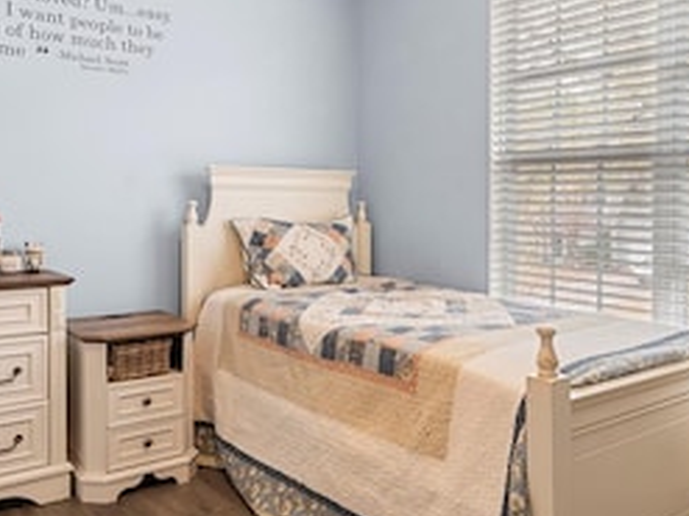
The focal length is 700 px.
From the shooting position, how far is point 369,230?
3.92m

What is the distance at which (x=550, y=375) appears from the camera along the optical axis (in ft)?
5.22

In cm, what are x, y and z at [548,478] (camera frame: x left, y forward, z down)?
(-46, 158, 50)

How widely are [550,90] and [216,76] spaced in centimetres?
165

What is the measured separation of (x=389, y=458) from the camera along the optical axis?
2.05 metres

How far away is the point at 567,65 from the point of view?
9.64ft

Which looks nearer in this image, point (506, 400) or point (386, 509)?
point (506, 400)

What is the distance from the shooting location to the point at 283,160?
150 inches

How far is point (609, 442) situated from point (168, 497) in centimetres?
178

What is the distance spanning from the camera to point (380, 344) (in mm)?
2138

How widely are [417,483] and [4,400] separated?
162 cm

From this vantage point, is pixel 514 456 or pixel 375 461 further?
pixel 375 461

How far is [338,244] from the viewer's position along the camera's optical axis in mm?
3584

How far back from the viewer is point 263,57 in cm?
371

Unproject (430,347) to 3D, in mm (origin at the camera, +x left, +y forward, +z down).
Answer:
(-256, 2037, 257)

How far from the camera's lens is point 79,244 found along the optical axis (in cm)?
320

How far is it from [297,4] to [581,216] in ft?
6.47

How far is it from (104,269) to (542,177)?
6.66 ft

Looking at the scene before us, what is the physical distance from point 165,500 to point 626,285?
6.52ft

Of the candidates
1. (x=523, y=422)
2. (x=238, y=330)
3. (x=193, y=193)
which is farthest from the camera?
(x=193, y=193)

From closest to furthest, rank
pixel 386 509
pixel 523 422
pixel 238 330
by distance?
pixel 523 422
pixel 386 509
pixel 238 330

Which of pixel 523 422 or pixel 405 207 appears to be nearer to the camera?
pixel 523 422

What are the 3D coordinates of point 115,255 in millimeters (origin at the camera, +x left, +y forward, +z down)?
(1048, 3297, -17)
